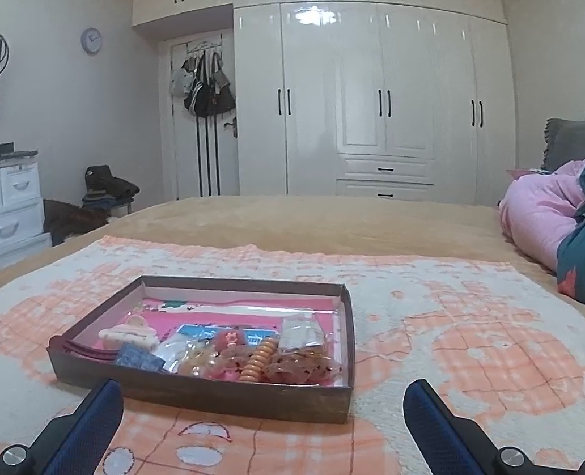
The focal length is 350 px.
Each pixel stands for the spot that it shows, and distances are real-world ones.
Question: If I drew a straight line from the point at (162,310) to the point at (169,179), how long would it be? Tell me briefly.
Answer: Around 129.0 inches.

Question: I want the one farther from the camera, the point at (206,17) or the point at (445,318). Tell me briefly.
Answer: The point at (206,17), I'd say.

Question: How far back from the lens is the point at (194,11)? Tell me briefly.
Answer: Depth: 100.1 inches.

